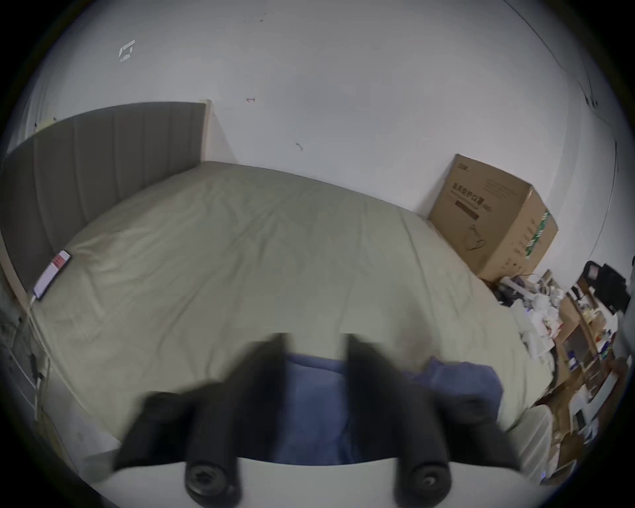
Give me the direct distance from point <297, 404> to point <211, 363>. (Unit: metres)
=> 0.125 m
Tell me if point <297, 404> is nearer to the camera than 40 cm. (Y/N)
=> Y
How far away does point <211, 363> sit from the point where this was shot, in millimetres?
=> 199 mm
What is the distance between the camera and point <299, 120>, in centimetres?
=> 84.5 cm
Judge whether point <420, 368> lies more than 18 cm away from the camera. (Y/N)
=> Y
